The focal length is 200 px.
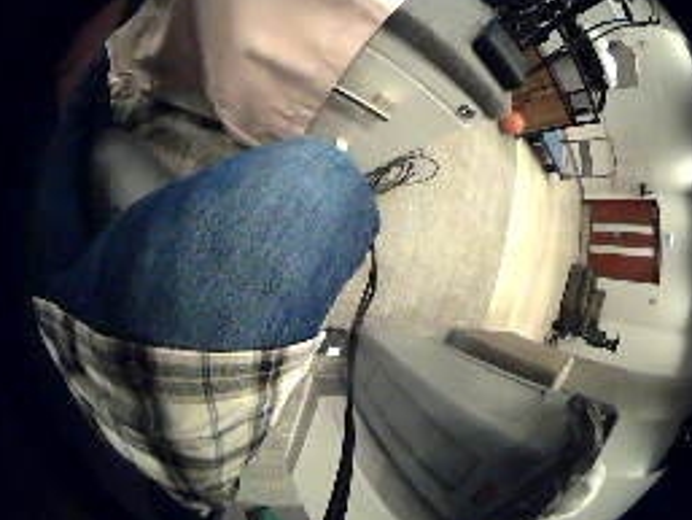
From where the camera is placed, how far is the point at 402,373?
18.88 inches

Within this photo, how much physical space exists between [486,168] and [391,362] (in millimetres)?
1147

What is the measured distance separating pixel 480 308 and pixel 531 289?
0.94 metres

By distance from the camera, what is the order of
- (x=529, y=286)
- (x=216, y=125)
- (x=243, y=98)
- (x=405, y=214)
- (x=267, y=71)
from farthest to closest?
(x=529, y=286), (x=405, y=214), (x=216, y=125), (x=243, y=98), (x=267, y=71)

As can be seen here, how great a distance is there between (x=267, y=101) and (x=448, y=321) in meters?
1.12

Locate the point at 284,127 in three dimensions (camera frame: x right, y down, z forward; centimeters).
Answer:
(-10.7, -21.1, 28.6)

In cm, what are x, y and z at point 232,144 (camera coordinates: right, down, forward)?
(-36.0, -34.3, 52.6)

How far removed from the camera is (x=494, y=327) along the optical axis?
125.3cm

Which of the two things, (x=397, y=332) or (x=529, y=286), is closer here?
(x=397, y=332)

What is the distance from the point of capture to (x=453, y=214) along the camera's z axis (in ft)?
2.90

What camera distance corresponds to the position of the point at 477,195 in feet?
3.05

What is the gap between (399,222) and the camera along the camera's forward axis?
0.79 meters

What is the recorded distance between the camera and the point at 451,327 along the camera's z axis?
97.0 centimetres

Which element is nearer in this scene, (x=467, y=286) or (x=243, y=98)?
(x=243, y=98)

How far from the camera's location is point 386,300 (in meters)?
0.81

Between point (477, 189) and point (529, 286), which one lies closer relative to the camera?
point (477, 189)

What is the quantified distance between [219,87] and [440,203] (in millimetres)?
897

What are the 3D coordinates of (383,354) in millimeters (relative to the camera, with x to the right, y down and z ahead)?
(105, 283, 571)

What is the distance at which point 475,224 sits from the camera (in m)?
0.95

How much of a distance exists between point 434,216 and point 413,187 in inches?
6.81

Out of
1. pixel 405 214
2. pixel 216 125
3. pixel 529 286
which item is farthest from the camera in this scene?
pixel 529 286

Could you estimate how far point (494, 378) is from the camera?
0.49 m

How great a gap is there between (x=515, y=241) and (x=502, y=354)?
971 millimetres
